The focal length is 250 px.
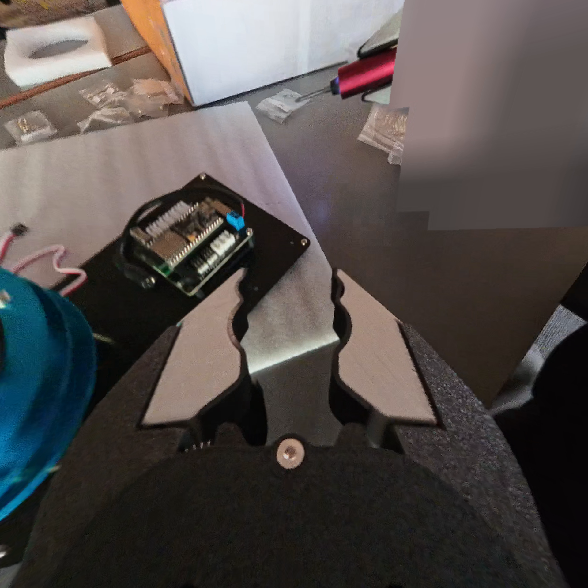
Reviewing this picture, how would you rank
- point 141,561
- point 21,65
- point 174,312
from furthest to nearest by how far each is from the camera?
1. point 21,65
2. point 174,312
3. point 141,561

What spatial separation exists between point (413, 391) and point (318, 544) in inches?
1.69

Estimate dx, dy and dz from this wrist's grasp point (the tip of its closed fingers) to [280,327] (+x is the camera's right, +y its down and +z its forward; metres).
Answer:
(-0.010, 0.040, 0.033)

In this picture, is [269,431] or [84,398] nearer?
[84,398]

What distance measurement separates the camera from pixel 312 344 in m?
0.182

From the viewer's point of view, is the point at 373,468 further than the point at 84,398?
No

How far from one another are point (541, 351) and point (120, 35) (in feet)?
2.157

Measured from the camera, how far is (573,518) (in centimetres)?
13.5

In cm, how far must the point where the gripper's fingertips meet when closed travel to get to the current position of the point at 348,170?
16.9

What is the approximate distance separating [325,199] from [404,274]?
0.342 feet

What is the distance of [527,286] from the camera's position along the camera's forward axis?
0.206 metres

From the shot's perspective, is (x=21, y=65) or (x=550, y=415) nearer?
(x=550, y=415)

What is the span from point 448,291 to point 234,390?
0.655 ft

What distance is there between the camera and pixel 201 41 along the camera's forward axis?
0.841 feet

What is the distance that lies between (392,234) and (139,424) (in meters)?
0.227

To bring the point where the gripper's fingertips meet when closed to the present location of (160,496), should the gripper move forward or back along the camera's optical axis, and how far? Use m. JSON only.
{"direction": "back", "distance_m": 0.107}

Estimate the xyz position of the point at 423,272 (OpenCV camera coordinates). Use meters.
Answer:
(0.111, -0.018, 0.211)

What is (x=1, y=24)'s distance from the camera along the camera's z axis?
5.667 ft

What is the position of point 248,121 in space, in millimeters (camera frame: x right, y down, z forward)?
(-53, -201, 288)

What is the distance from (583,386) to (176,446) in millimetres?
238

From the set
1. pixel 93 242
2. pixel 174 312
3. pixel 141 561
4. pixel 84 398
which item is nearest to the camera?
pixel 141 561

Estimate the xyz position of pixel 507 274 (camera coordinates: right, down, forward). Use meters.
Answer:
(0.183, -0.016, 0.211)

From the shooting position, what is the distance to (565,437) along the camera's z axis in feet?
0.501

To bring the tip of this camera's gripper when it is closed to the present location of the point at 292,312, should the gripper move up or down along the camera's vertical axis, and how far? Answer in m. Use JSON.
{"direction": "down", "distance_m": 0.029}

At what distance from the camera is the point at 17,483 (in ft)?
0.327

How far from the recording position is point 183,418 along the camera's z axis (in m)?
0.062

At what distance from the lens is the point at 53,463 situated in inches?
4.32
